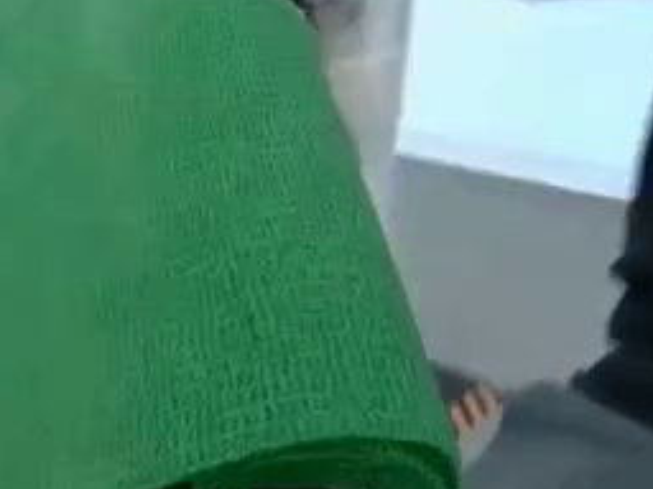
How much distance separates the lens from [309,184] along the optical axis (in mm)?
118

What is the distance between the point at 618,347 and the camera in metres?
0.65

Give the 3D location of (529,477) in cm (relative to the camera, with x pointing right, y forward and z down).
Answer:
(13.6, 59.7, 16.2)

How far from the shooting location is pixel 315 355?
0.318 ft

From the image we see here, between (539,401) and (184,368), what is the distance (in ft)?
1.93

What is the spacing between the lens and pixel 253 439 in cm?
8.9

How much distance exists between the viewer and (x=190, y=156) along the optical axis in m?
0.12

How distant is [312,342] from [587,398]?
0.58 m

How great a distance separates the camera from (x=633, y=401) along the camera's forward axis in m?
0.62

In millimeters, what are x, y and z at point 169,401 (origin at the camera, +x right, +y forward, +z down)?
(-19, 97, 19)

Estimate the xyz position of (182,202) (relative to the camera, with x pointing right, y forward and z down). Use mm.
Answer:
(-21, 117, -6)

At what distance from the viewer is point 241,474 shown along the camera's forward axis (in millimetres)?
87

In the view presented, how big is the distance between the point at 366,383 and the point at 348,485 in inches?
0.46

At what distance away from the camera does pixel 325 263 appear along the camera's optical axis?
0.356ft

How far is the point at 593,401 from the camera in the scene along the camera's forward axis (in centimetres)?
63.6
